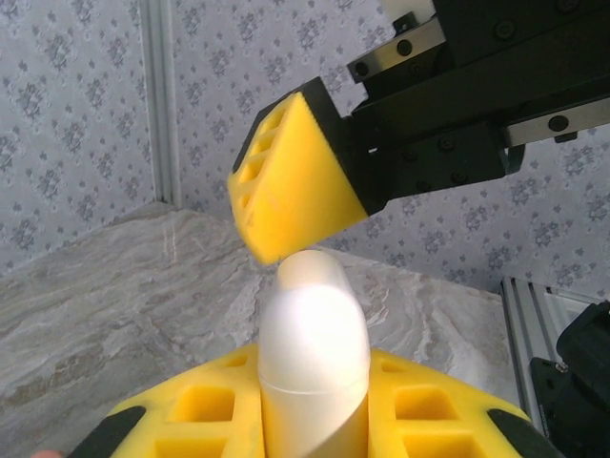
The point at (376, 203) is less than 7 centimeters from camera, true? nope
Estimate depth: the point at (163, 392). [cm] 6.6 centimeters
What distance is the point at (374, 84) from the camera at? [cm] 13.3 centimeters
